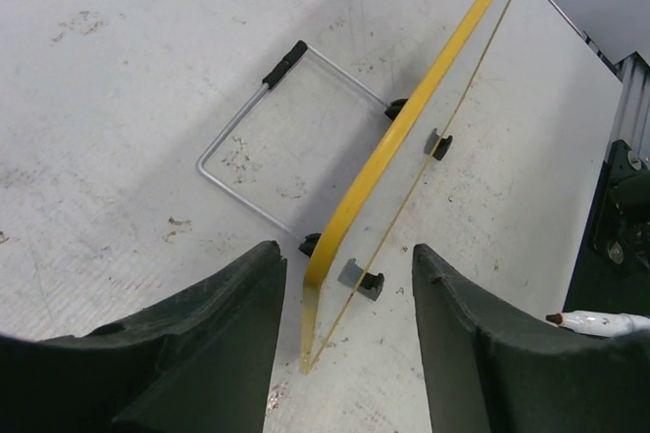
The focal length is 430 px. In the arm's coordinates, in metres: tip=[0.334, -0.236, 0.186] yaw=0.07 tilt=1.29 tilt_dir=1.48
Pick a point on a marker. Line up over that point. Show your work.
Marker: pixel (599, 324)
Where the gripper would land: (232, 305)
Offset right in the image ≈ 0.085 m
Offset up in the image ≈ -0.024 m
Image right, in the arm's axes = (cos(yaw), sin(yaw)) = (cos(0.07), sin(0.07)) = (0.998, 0.070)
Image up, in the arm's axes = (-sin(yaw), cos(yaw)) = (-0.070, 0.998)
Move = offset right × image right + offset up × image up = 0.085 × (0.998, 0.070) + (-0.024) × (-0.070, 0.998) = (0.087, -0.018) m
Goal = tip + move = (0.334, -0.236) + (0.087, -0.018) = (0.421, -0.254) m
Distance to move = √(0.087² + (-0.018)²) = 0.089 m
Lined up before moving (within 0.02 m)? 0.089 ≥ 0.02, so no
